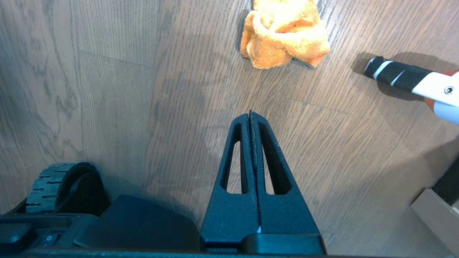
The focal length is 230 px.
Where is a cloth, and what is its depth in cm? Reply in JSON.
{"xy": [283, 32], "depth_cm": 31.9}
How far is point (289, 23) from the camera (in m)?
0.316
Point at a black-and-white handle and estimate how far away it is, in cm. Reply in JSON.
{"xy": [405, 76], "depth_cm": 30.6}
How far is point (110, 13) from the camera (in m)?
0.375
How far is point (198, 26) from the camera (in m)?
0.378
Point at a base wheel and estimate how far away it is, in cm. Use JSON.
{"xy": [61, 186], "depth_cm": 40.4}
